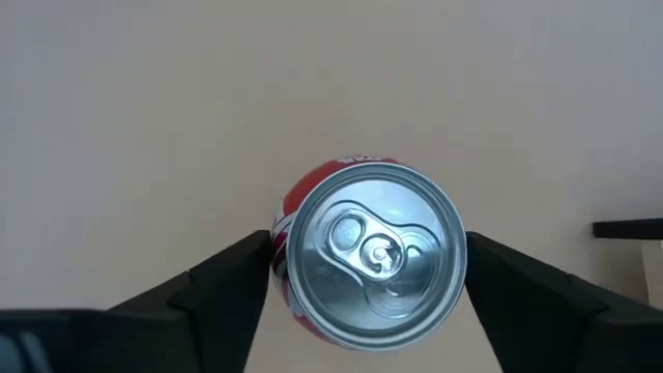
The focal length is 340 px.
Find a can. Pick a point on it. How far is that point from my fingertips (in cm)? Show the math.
Where the fingertips would meet: pixel (365, 244), depth: about 10.9 cm
Can: pixel (369, 265), depth: about 9.2 cm
Ahead = object depth - fingertip depth = 9.2 - 10.9 = -1.7 cm
Right of the fingertips: about -0.1 cm
Down from the fingertips: about 0.3 cm
Straight-line distance = sqrt(ahead^2 + right^2 + down^2) = sqrt((-1.7)^2 + (-0.1)^2 + 0.3^2) = 1.7 cm
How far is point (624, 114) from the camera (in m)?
0.248
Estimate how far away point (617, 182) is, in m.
0.242
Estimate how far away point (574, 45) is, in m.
0.250
